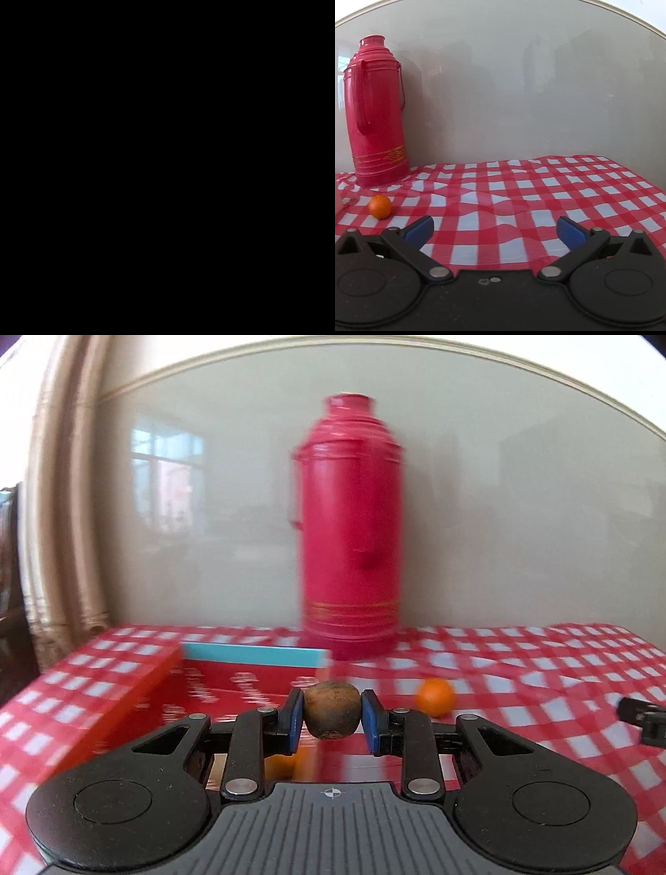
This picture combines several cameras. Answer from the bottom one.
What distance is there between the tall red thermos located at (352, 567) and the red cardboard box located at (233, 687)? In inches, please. about 7.7in
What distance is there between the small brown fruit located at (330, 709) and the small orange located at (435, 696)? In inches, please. about 7.3in
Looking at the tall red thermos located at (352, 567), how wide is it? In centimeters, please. about 13.7cm
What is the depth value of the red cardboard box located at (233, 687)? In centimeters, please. about 32.6cm
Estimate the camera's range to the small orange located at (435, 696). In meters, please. about 0.279m
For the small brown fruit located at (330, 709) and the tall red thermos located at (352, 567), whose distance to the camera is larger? the tall red thermos
